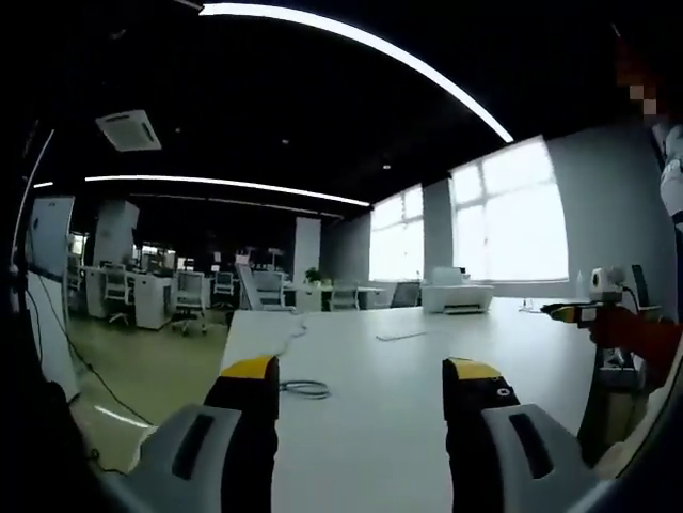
The 3D distance between the white printer located at column 457, row 295 and the long white table located at column 406, row 395 comes to 3.3 feet.
The flat sheet located at column 400, row 336 appears at a camera distance of 2.3 feet.
The camera is separated from the white printer located at column 457, row 295 by 3.8 feet.
